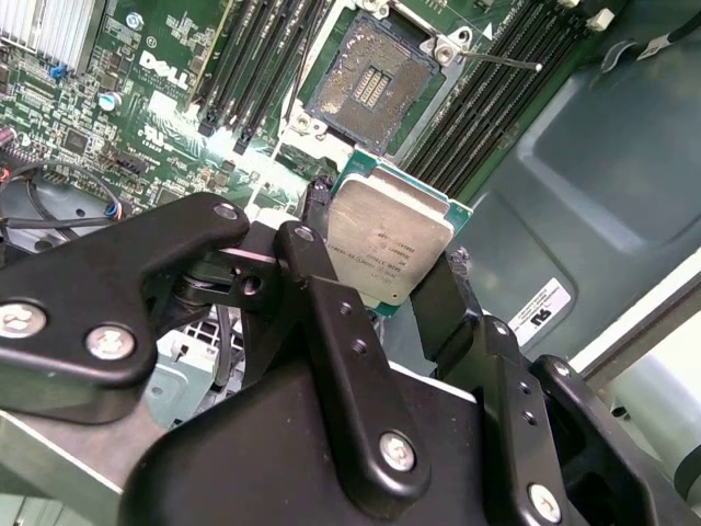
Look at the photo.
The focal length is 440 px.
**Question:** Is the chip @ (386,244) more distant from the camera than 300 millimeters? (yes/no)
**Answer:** No.

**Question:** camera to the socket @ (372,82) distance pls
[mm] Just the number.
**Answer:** 235

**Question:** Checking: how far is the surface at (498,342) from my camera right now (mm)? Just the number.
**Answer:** 115

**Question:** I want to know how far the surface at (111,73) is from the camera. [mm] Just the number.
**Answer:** 230

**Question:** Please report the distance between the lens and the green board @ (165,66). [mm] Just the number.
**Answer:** 230

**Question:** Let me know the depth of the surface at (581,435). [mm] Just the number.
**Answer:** 101

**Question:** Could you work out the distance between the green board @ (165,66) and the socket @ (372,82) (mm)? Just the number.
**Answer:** 111

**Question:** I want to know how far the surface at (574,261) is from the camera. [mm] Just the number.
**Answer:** 180

